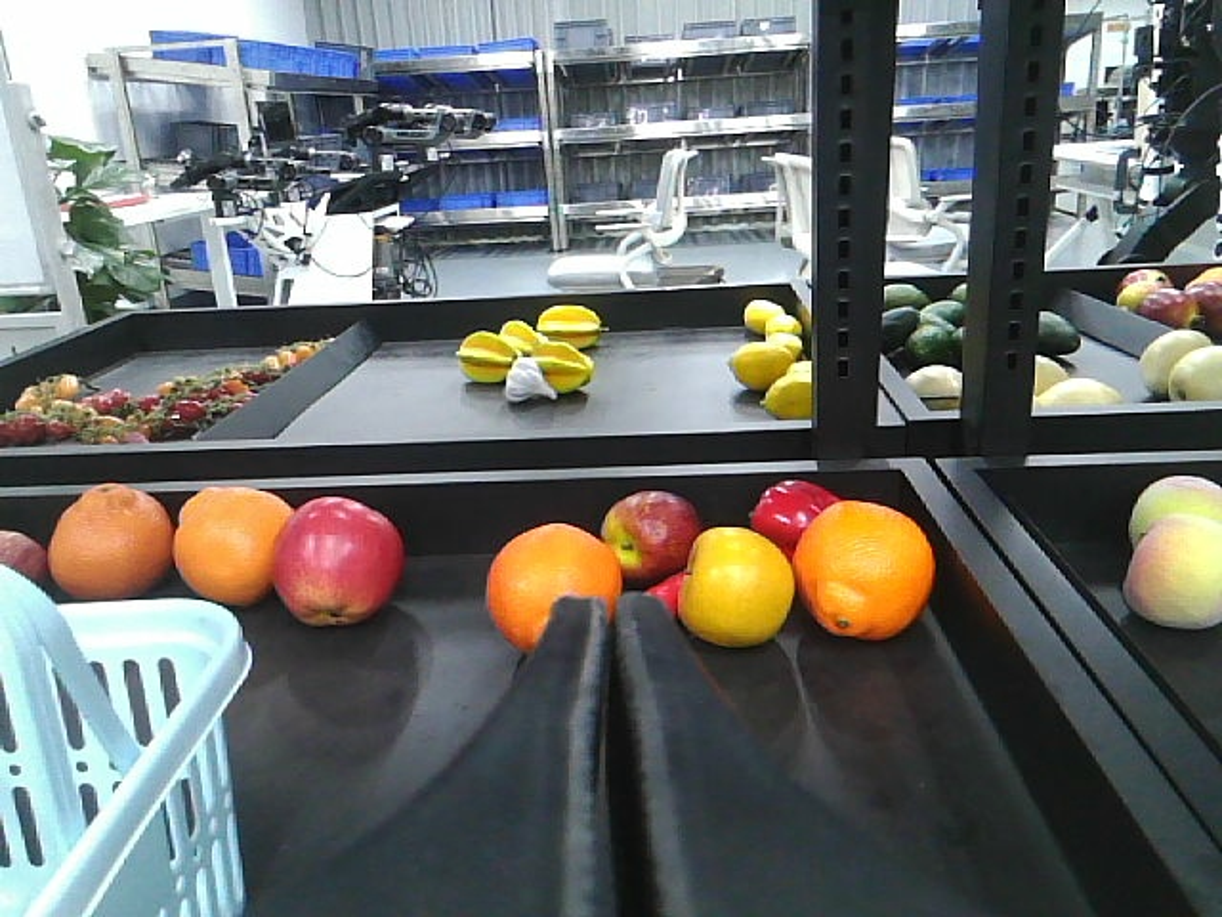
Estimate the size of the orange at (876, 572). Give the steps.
Real span ≈ 9.3 cm
Edges: (792, 560), (932, 580)
Span in pixels = √((932 − 792)² + (580 − 560)²) = 141 px
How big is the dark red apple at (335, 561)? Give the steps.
Real span ≈ 9.3 cm
Edges: (273, 561), (403, 561)
Span in pixels = 403 − 273 = 130 px
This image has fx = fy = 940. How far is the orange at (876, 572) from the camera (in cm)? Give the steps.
Depth = focal length × real span ÷ span in pixels = 940 × 9.3 ÷ 141 = 62.0 cm
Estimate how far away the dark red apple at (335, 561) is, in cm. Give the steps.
Depth = focal length × real span ÷ span in pixels = 940 × 9.3 ÷ 130 = 67.2 cm
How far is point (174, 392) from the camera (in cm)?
133.3
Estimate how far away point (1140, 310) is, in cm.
131.6
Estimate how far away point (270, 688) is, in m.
0.647
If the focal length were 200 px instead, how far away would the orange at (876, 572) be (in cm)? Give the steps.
Depth = focal length × real span ÷ span in pixels = 200 × 9.3 ÷ 141 = 13.2 cm
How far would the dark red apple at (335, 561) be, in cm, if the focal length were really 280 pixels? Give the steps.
Depth = focal length × real span ÷ span in pixels = 280 × 9.3 ÷ 130 = 20.0 cm
